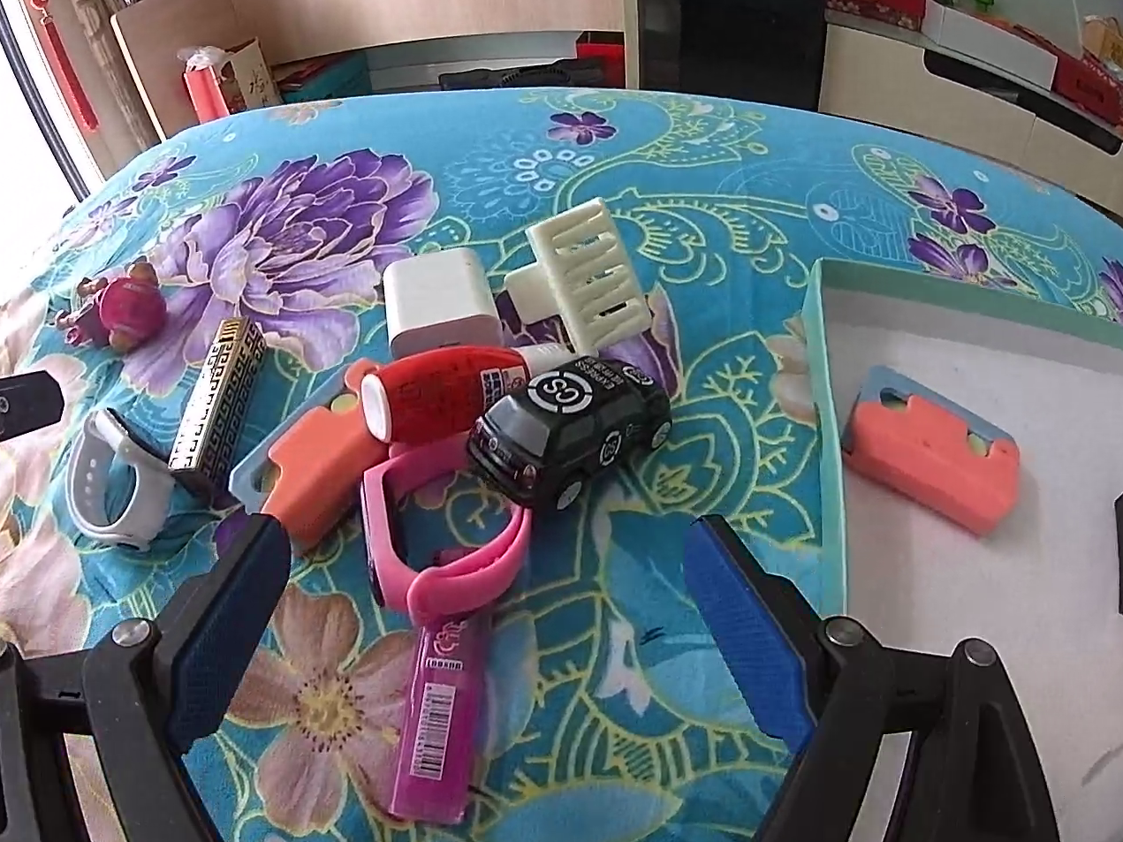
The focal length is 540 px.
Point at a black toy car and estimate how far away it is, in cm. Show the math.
Position in the image: (585, 413)
Opposite edges: (534, 376), (597, 473)
Apparent size = √((597 − 534)² + (473 − 376)²) = 116 px
Real size ≈ 3.4 cm
Distance from the camera = focal length × real size ÷ apparent size = 540 × 3.4 ÷ 116 = 15.8 cm
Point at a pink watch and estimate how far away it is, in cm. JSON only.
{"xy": [452, 589], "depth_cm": 12.8}
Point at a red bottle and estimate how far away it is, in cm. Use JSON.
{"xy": [423, 398], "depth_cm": 16.2}
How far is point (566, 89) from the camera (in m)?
0.362
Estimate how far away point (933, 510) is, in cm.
13.2
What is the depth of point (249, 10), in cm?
129.7
